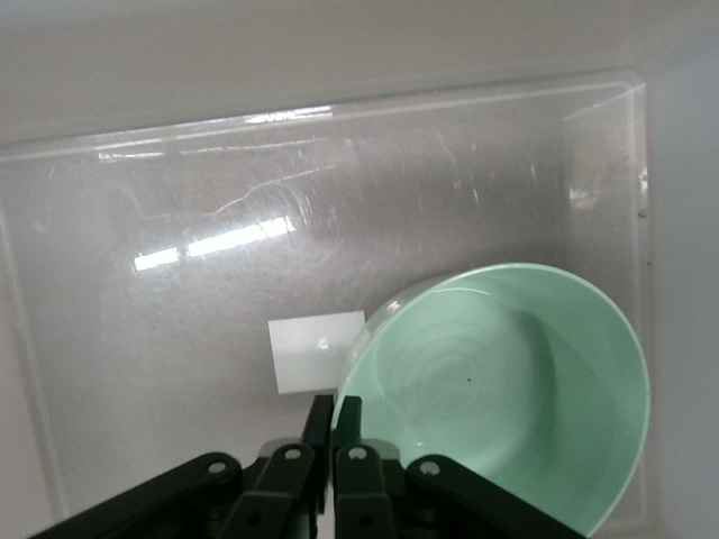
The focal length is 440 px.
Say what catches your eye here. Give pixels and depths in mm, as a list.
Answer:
- mint-green bowl [506, 393]: 194 mm
- white label [315, 350]: 205 mm

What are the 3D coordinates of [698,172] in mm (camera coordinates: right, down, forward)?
(129, -39, 166)

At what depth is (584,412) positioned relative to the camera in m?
0.173

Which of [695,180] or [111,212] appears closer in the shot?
[695,180]

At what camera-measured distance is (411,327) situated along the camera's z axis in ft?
0.617

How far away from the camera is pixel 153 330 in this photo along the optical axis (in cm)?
20.4

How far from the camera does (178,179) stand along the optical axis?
193 millimetres

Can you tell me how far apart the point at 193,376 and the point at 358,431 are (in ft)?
0.345

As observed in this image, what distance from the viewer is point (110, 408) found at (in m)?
0.210

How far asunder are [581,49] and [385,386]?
0.534 ft

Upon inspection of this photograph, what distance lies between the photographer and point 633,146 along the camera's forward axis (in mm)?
189

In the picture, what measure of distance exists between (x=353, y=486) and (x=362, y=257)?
0.114 meters

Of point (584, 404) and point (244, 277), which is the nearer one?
point (584, 404)

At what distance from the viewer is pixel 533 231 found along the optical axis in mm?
196

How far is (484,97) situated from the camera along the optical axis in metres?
0.185

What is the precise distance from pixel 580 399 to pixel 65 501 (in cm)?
24.9

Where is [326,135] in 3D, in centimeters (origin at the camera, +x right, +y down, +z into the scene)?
(-1.6, -6.0, 18.9)

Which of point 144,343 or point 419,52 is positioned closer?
point 419,52
